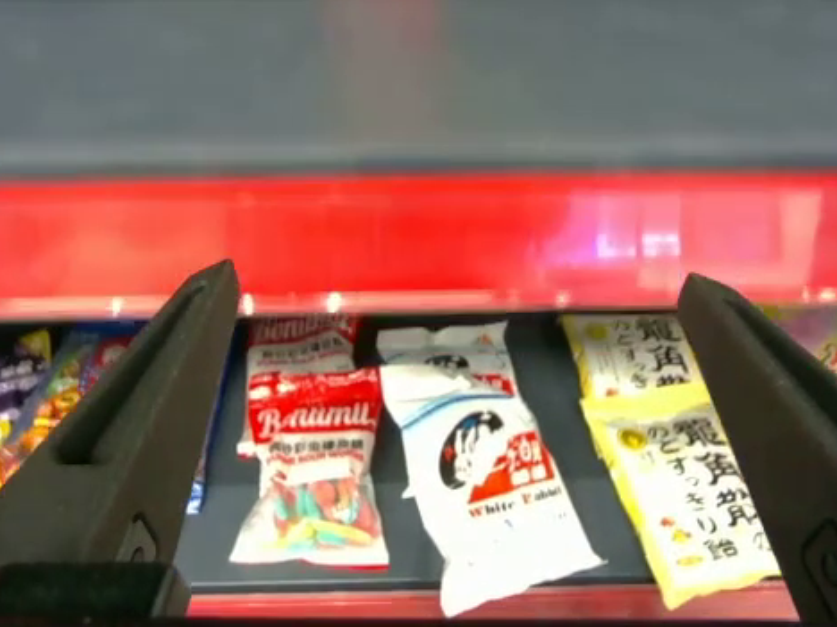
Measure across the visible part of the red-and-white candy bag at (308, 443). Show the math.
Actual size ≈ 16.7 cm
Edge pixels: (308, 376), (308, 561)
Size in pixels = 561 − 376 = 185 px
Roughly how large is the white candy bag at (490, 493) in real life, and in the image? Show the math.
Actual size ≈ 18.9 cm
Edge pixels: (448, 371), (524, 590)
Size in pixels = √((524 − 448)² + (590 − 371)²) = 232 px
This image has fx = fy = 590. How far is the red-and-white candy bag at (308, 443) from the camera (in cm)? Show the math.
Depth = focal length × actual size ÷ size in pixels = 590 × 16.7 ÷ 185 = 53.3 cm
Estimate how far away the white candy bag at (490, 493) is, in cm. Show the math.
Depth = focal length × actual size ÷ size in pixels = 590 × 18.9 ÷ 232 = 48.1 cm
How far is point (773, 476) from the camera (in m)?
0.10
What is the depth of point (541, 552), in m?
0.47
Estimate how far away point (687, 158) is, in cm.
16.8
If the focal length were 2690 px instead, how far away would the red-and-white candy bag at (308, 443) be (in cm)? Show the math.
Depth = focal length × actual size ÷ size in pixels = 2690 × 16.7 ÷ 185 = 242.8 cm
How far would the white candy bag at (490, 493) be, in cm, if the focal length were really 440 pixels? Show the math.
Depth = focal length × actual size ÷ size in pixels = 440 × 18.9 ÷ 232 = 35.8 cm
